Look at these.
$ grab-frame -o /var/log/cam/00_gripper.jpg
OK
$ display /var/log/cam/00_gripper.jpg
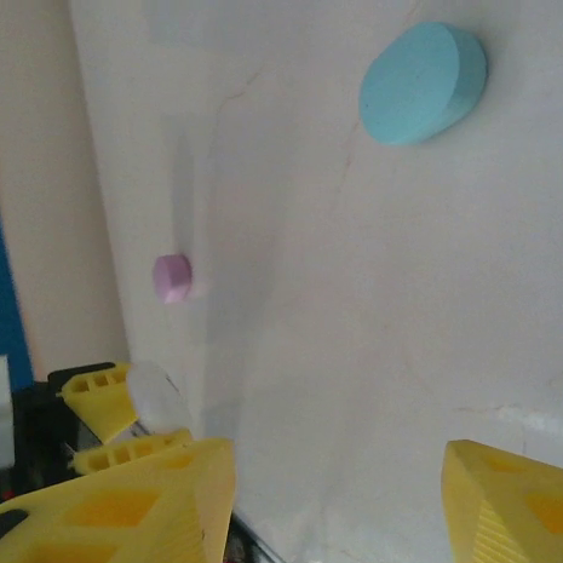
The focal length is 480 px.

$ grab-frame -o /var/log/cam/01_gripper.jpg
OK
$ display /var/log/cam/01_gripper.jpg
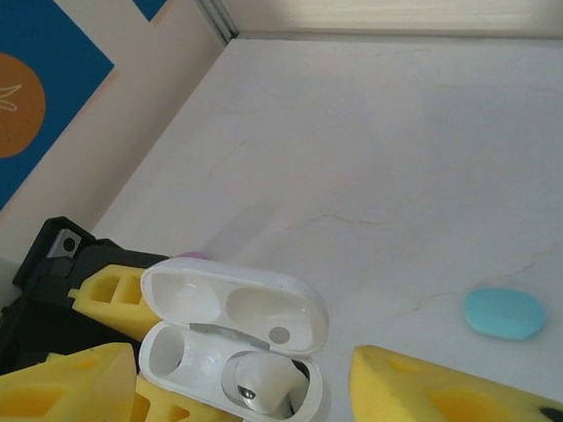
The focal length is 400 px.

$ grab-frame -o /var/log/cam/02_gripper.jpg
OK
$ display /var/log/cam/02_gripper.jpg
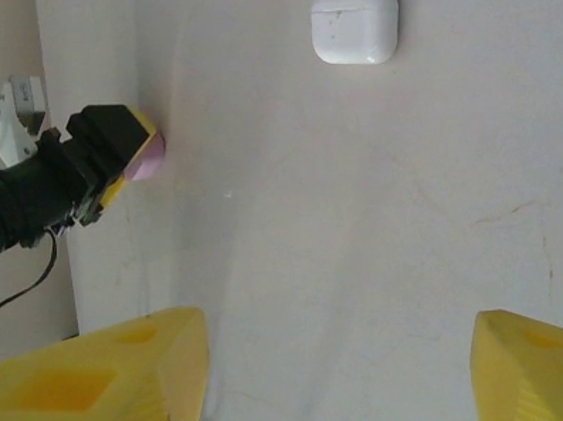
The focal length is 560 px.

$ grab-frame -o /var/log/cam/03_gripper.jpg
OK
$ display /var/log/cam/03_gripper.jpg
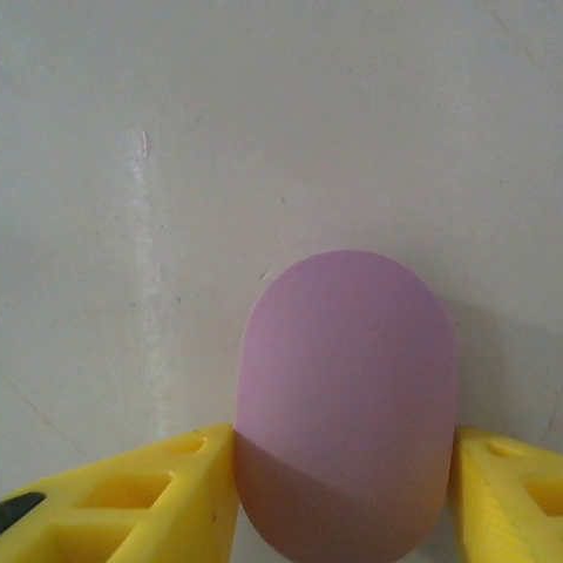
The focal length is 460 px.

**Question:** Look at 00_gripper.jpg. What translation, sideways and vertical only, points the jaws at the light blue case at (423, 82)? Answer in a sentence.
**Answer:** Shift 1.4 inches to the right and 2.4 inches up.

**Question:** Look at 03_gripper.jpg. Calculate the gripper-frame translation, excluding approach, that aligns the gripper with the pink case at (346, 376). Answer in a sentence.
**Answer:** Correction is 0.0 inches to the right and 0.8 inches up.

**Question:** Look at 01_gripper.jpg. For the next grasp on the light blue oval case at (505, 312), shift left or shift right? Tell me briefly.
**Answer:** Right.

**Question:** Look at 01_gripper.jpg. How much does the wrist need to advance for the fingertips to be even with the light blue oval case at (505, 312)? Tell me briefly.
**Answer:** Around 7.9 inches to go.

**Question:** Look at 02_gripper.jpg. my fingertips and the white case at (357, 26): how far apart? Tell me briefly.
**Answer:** About 9.2 inches straight-line.

